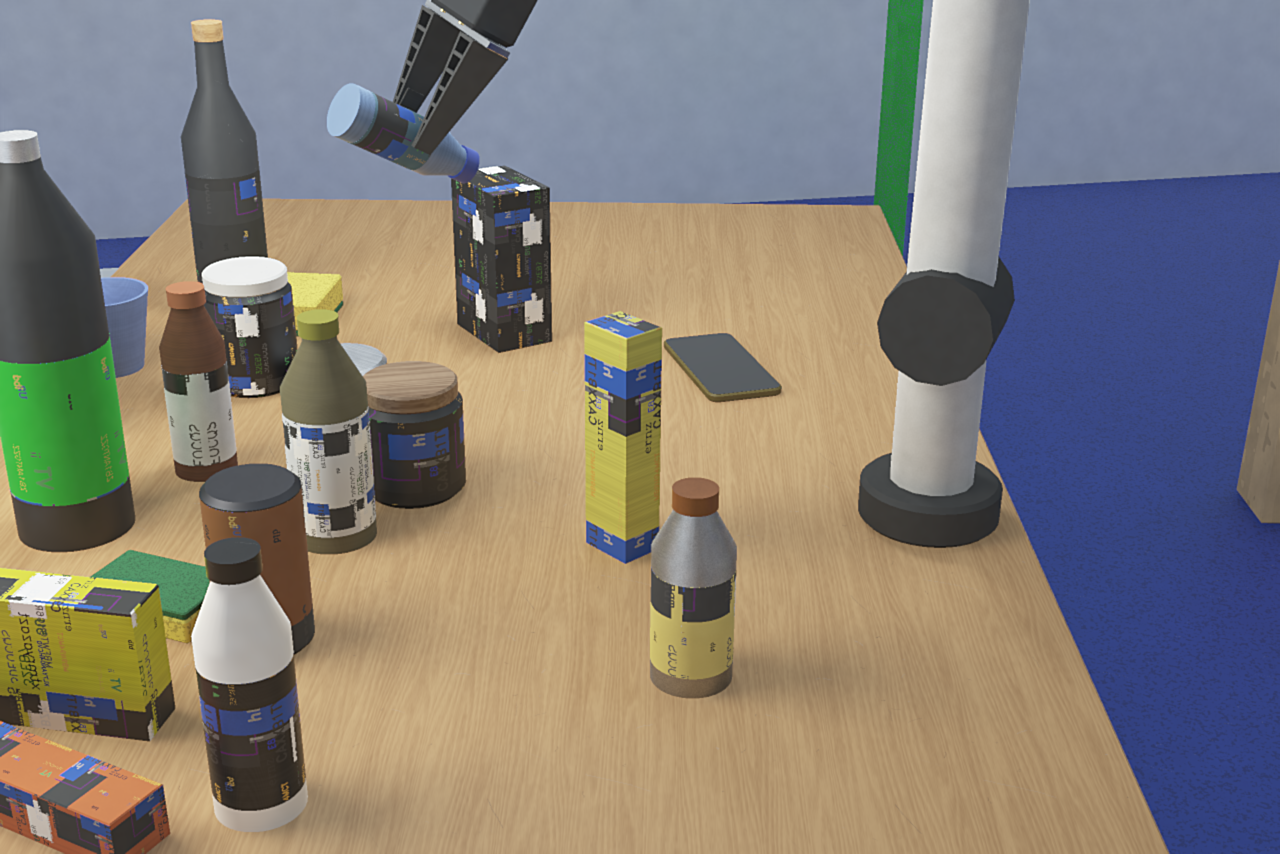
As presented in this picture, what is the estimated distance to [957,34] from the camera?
1062mm

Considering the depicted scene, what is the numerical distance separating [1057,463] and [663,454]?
2.137 metres

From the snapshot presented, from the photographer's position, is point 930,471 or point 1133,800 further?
point 930,471

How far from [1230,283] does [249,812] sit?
158.11 inches

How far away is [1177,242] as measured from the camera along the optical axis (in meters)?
4.713

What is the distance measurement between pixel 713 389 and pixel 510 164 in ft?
11.501

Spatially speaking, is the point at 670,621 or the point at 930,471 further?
the point at 930,471

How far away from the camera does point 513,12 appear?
1.240 metres

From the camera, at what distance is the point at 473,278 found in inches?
61.85

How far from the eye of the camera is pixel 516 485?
1.291 metres

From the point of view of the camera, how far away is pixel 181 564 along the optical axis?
1.116 meters

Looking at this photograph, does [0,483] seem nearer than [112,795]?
No

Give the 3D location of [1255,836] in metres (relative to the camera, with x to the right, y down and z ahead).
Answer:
(0.873, 0.581, 2.197)

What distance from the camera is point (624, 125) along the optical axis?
191.79 inches

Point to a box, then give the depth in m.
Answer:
[622, 434], 1.129 m

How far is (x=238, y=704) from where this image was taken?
85.1cm

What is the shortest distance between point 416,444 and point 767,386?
38.8cm

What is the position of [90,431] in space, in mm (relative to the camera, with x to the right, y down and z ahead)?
(-410, 3, 1156)
